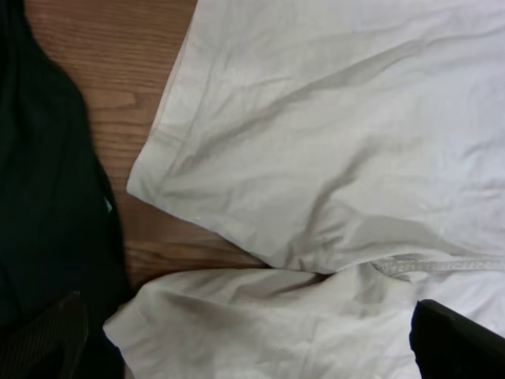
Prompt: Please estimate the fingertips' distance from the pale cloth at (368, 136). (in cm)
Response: 24.5 centimetres

